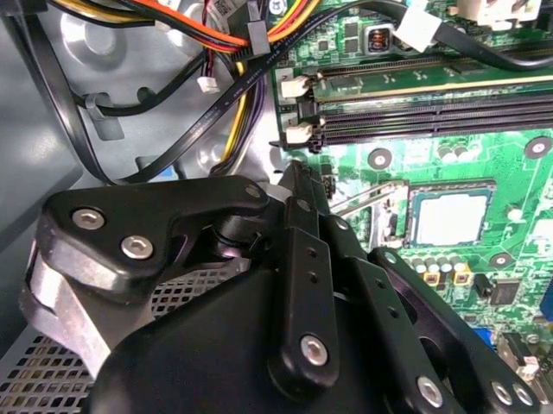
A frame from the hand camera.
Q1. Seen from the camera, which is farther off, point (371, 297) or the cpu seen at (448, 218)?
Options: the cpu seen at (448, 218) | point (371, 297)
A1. the cpu seen at (448, 218)

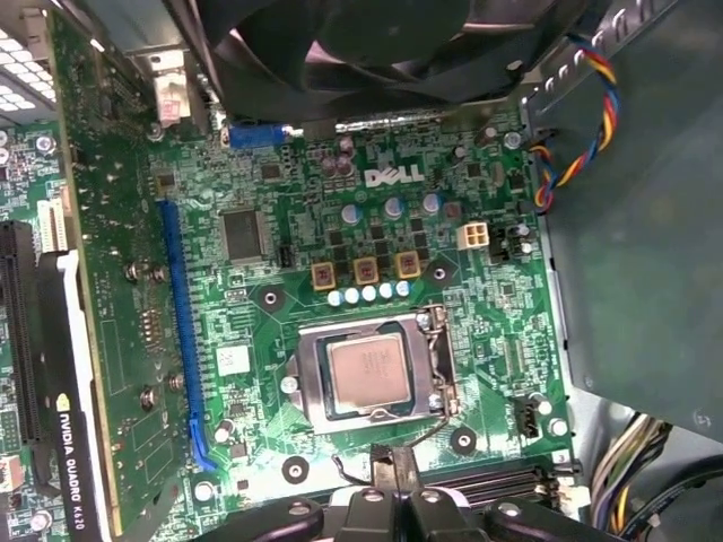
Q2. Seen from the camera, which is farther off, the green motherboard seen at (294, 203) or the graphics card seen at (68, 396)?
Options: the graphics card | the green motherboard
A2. the green motherboard

